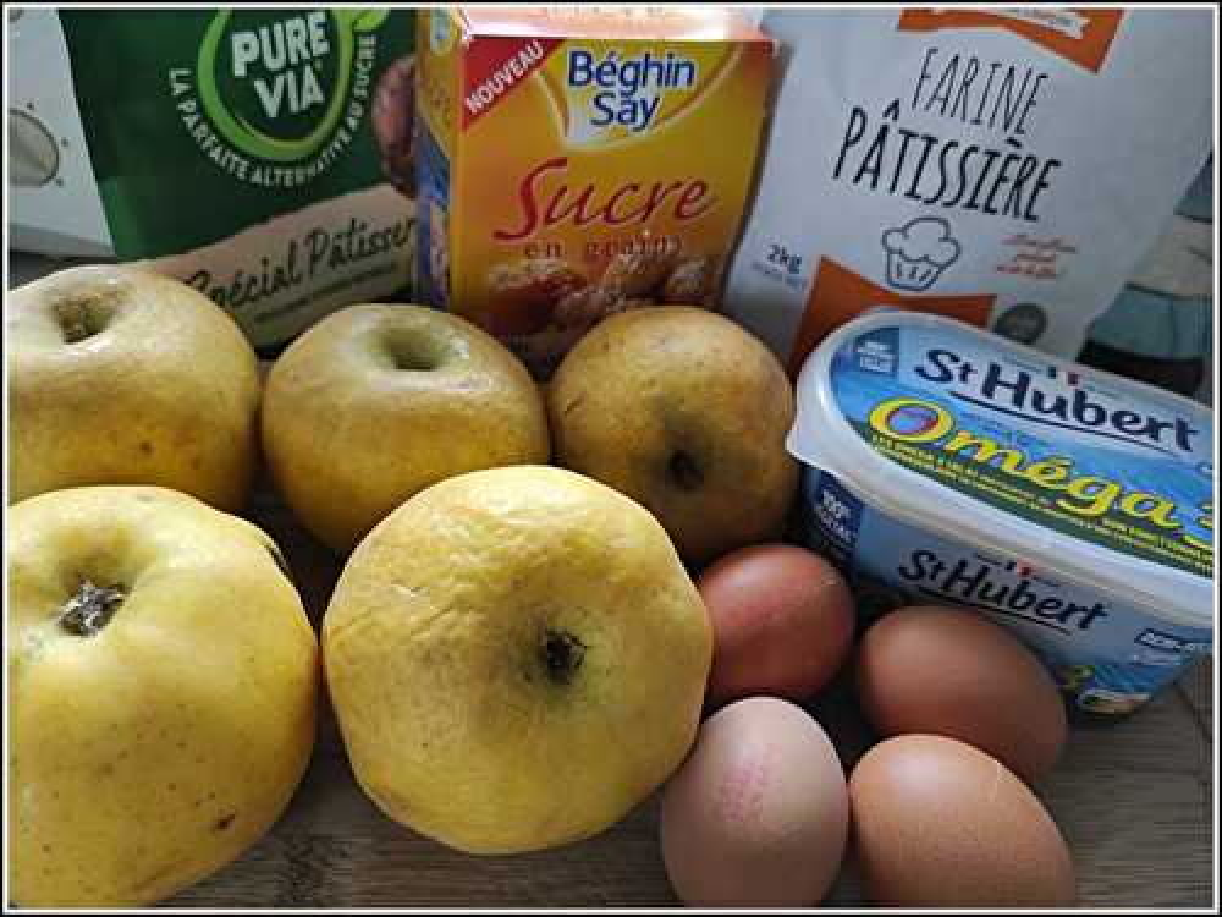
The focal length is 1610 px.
Q: What width must the gripper clear to close on the yellow apple @ (145,693), in millimeters? Just the number.
A: 91
Q: How wide is the green apple @ (128,387) from the gripper's point of view, in millimeters? Just the number.
A: 69
Q: For a two-finger grasp, how wide is the white speckled egg @ (756,810), in millimeters? Just the number.
A: 41
Q: How long is it, the brown egg @ (954,830), in millimeters? Just the number.
A: 56
Q: What's the brown egg @ (954,830)'s width, in millimeters? Just the number.
A: 37
Q: Quick one: depth of the green apple @ (128,387), in millimeters? Just the number.
A: 399
Q: Can you tell me whether the yellow apple @ (145,693) or the blue and white tub @ (1013,497) is closer to the camera?
A: yellow apple
